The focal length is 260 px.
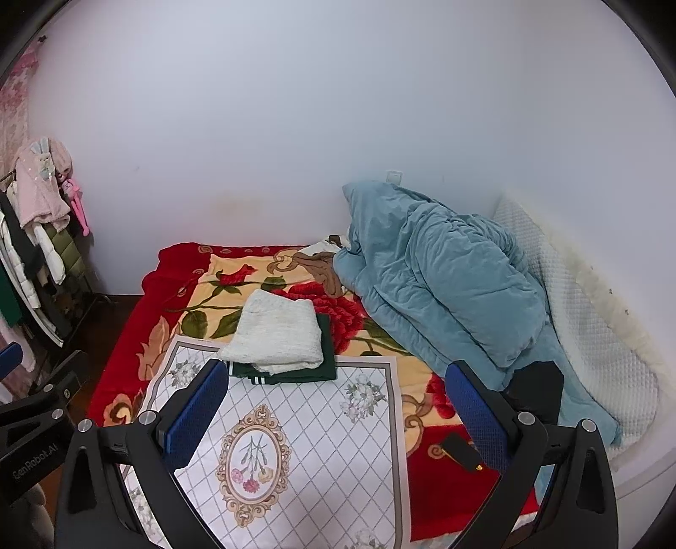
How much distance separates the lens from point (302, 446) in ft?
2.35

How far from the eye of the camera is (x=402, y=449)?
725 mm

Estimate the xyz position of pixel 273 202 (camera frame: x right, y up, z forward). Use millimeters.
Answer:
(-330, 439, 1282)

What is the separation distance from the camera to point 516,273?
0.89m

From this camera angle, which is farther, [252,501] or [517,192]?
[517,192]

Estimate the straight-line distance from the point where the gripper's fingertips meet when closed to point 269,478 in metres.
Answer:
0.77

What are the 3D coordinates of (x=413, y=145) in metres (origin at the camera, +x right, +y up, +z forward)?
(0.384, 0.706, 1.123)

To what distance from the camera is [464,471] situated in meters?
0.64

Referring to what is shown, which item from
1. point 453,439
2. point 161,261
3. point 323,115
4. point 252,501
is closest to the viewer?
point 252,501

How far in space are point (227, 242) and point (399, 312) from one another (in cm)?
102.8

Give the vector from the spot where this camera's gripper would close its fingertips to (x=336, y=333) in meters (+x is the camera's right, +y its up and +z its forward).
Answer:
(-0.002, -0.164, 0.980)

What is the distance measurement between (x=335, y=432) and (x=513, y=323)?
28.87 inches

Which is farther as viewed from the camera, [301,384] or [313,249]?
[313,249]

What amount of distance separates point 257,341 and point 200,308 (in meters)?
0.47

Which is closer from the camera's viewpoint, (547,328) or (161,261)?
(547,328)

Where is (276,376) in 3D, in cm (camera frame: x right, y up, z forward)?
(-21.7, -32.0, 87.4)

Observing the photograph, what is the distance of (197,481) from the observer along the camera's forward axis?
1.826ft

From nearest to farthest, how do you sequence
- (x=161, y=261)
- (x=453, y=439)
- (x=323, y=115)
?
(x=453, y=439) < (x=323, y=115) < (x=161, y=261)

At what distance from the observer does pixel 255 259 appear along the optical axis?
4.830 feet

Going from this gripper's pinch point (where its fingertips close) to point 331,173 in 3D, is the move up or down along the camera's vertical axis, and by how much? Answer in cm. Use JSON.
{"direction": "up", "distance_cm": 59.9}

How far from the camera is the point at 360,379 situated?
0.94 metres

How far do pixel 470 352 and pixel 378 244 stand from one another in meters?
0.61

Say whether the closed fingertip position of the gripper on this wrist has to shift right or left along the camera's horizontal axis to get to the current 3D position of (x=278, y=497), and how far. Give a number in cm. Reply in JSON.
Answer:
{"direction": "left", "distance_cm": 17.6}

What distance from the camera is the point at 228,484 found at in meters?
0.58

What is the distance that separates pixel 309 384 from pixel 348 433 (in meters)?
0.23

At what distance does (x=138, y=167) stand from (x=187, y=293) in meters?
0.80

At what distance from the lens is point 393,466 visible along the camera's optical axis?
2.212 feet
